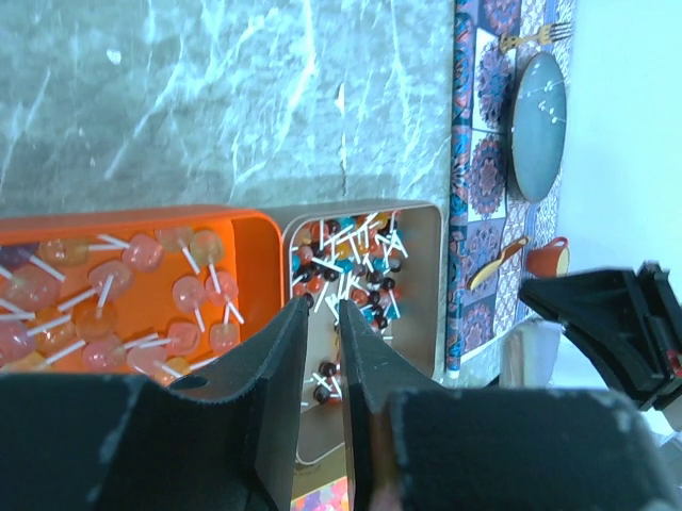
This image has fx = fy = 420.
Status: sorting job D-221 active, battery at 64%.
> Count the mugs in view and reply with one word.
One
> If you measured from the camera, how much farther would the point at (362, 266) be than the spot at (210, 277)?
10.0 centimetres
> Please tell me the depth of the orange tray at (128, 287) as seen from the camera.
24.9 centimetres
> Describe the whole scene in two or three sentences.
Black gripper jaws reach over an orange container and a greyish metallic one, both holding lollipops, on a grey-green marbled surface. To the right, a patterned cloth has a dark plate, a fork, a spoon and a reddish-brown mug on it. Another black mechanical part reaches in from the right edge.
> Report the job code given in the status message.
The job code is D-221.
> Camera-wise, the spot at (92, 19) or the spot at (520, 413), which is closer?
The spot at (520, 413)
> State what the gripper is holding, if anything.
The gripper doesn't appear to be holding anything.
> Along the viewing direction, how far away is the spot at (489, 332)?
64.1 centimetres
